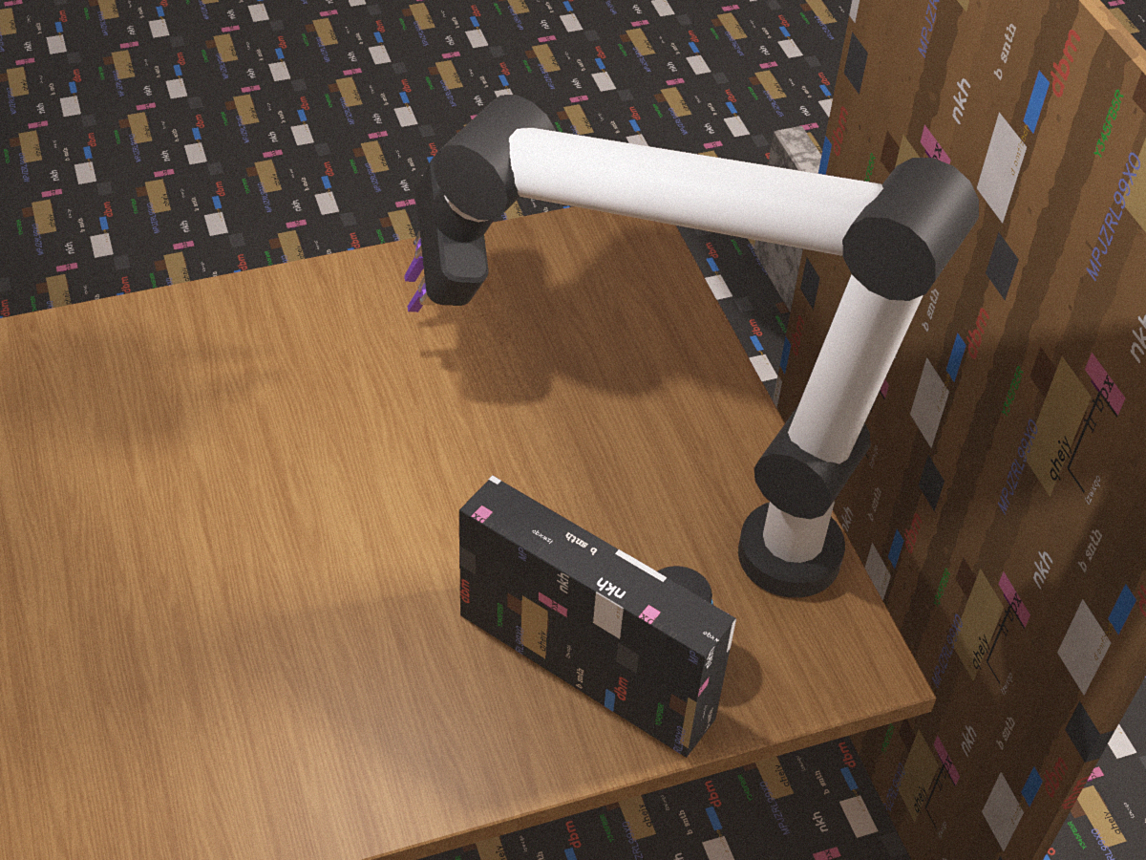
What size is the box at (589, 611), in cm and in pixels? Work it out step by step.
Actual size ~ 29.6 cm
Edge pixels: (459, 530), (720, 693)
Size in the image = sqrt((720 - 459)**2 + (693 - 530)**2) = 308 px
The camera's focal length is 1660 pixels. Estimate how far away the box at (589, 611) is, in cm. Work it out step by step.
Depth = focal length * actual size / size in the image = 1660 * 29.6 / 308 = 159.5 cm
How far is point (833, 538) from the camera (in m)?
1.77
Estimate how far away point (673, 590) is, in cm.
154.3
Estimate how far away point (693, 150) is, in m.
3.56
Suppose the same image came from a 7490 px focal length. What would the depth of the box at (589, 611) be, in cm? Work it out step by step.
Depth = focal length * actual size / size in the image = 7490 * 29.6 / 308 = 719.8 cm
